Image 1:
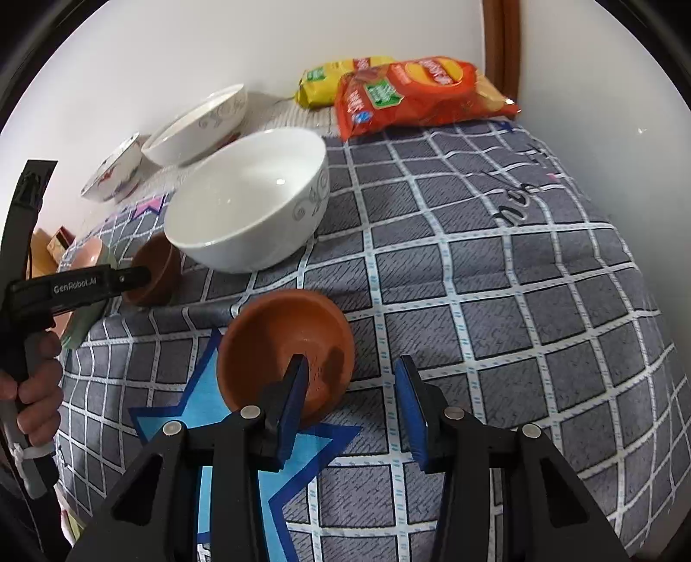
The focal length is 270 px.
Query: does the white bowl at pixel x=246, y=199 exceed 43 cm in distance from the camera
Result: Nope.
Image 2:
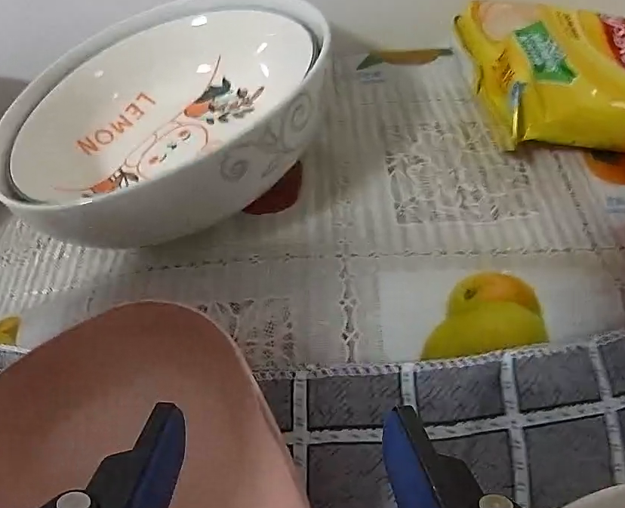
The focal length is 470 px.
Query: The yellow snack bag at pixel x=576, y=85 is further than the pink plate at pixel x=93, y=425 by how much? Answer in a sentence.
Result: From the camera, the yellow snack bag at pixel x=576, y=85 is more distant than the pink plate at pixel x=93, y=425 by 2.9 cm.
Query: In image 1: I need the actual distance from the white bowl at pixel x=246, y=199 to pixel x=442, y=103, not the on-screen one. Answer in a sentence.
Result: From the white bowl at pixel x=246, y=199 to pixel x=442, y=103 it is 21.0 cm.
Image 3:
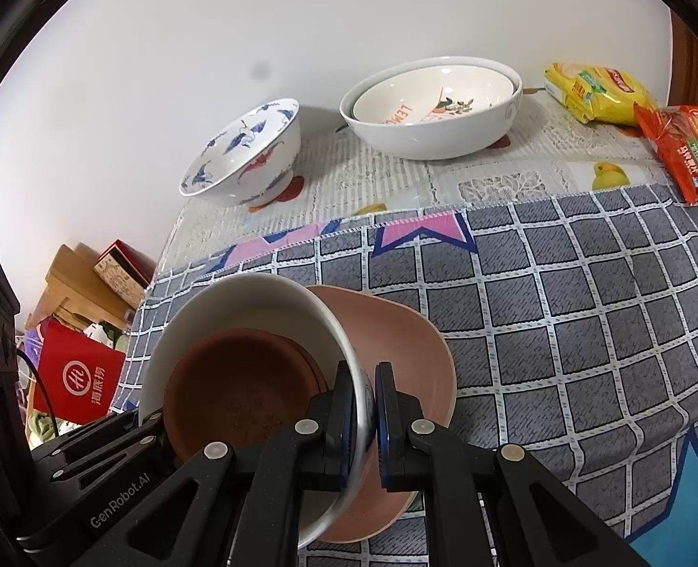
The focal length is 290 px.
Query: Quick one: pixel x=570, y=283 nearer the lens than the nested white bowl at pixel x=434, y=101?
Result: Yep.
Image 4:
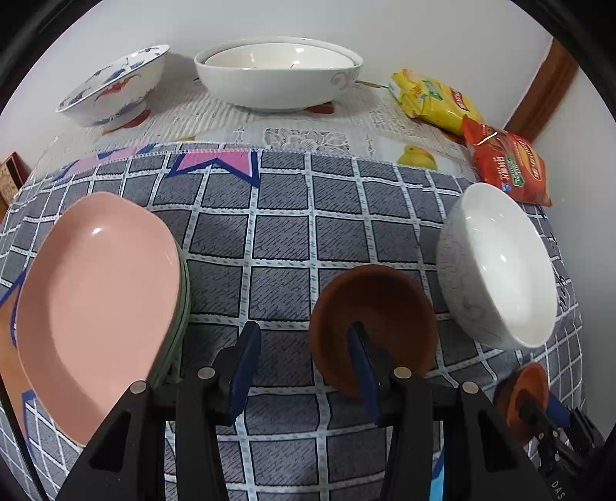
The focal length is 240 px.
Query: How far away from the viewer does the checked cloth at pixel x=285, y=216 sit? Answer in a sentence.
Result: From where the picture was taken, the checked cloth at pixel x=285, y=216 is about 16.5 cm away.
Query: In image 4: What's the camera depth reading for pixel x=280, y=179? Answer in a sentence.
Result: The scene depth at pixel x=280, y=179 is 17.6 cm.
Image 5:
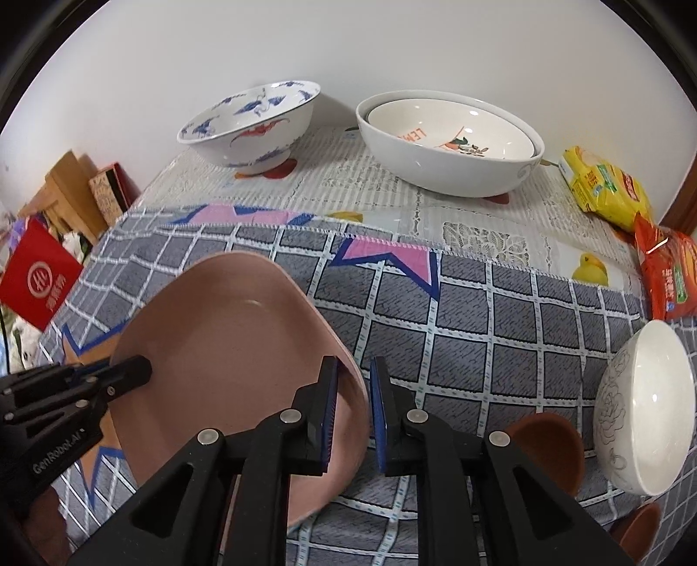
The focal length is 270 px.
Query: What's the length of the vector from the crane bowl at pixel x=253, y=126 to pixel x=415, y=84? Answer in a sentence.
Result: A string stretched from the crane bowl at pixel x=253, y=126 to pixel x=415, y=84 would measure 22.6 cm.
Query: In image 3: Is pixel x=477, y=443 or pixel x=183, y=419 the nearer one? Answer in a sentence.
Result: Out of pixel x=477, y=443 and pixel x=183, y=419, closest to the camera is pixel x=183, y=419.
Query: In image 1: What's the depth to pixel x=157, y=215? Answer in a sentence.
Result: The distance from the camera to pixel x=157, y=215 comes out to 26.3 cm.
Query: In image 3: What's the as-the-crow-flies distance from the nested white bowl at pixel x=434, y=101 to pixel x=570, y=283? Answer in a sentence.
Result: Measured point to point, the nested white bowl at pixel x=434, y=101 and pixel x=570, y=283 are 28.2 cm apart.
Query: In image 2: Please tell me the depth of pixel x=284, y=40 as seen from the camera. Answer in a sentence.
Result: The picture puts pixel x=284, y=40 at a depth of 24.8 cm.
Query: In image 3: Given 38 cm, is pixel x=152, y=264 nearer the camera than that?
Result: Nope.
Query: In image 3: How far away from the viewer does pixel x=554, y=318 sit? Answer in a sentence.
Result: The z-distance from the camera to pixel x=554, y=318 is 15.5 cm.
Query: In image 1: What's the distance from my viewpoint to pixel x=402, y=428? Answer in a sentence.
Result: Looking through the camera, pixel x=402, y=428 is about 11.5 cm away.
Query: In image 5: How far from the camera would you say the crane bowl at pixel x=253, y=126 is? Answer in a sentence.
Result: The camera sees the crane bowl at pixel x=253, y=126 at a depth of 20.0 cm.
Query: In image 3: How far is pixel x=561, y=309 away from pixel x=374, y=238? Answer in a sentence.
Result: A straight line from pixel x=561, y=309 to pixel x=374, y=238 would be 15.5 cm long.
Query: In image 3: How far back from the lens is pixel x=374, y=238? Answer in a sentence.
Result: The camera sees pixel x=374, y=238 at a depth of 23.8 cm.
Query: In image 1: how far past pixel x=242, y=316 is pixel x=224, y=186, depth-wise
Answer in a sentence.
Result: Pixel x=224, y=186 is more remote from the camera than pixel x=242, y=316 by 5.7 cm.
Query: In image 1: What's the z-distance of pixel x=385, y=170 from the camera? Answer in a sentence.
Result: From where the picture was taken, pixel x=385, y=170 is about 20.9 cm away.
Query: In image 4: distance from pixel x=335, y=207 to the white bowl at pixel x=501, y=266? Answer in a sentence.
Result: The direct distance between pixel x=335, y=207 and the white bowl at pixel x=501, y=266 works out to 15.2 cm.
